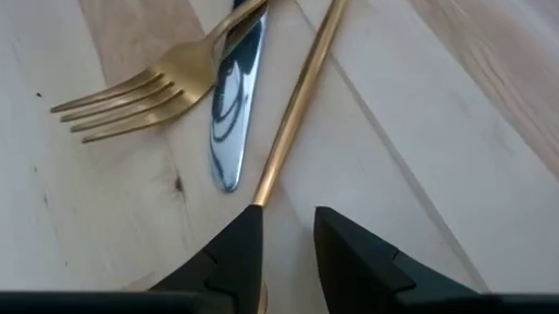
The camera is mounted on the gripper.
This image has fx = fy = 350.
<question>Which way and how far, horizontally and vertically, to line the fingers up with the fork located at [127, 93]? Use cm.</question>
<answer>left 5.5 centimetres, up 3.5 centimetres</answer>
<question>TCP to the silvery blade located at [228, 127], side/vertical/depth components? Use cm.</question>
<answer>left 2.0 centimetres, up 2.5 centimetres, forward 1.4 centimetres</answer>
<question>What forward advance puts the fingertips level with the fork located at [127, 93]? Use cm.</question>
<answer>2.4 centimetres</answer>
